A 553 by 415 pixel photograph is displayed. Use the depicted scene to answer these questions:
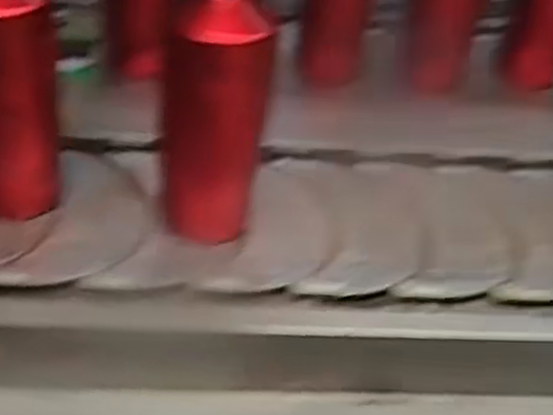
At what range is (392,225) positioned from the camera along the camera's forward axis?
650 mm

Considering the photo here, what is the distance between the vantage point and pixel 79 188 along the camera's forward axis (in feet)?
2.020

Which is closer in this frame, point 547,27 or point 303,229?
point 303,229

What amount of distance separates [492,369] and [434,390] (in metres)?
0.049

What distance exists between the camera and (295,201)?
0.658 m

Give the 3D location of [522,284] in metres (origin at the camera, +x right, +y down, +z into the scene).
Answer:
(0.192, 0.060, 0.597)

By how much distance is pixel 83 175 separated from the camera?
626 millimetres

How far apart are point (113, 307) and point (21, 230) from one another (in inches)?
4.07

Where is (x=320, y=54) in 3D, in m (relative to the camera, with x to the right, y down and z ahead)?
(0.048, -0.167, 0.815)

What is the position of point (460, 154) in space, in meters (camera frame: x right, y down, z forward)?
(0.178, -0.051, 0.735)

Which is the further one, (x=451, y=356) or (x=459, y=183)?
(x=459, y=183)

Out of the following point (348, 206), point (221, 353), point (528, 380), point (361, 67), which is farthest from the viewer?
point (361, 67)

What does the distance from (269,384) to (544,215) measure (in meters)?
0.309

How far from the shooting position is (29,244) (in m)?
0.571

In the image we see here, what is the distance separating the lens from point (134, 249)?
0.591 meters

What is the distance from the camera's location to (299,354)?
53.2 cm

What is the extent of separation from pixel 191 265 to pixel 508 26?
1.628 feet

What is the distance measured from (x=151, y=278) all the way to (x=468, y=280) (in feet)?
0.800

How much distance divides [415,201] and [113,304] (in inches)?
11.40

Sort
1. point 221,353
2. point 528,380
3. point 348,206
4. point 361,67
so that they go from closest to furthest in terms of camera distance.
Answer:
point 221,353 < point 528,380 < point 348,206 < point 361,67

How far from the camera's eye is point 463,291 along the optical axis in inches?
23.04

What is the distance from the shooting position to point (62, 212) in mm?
595

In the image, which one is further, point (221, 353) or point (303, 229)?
point (303, 229)
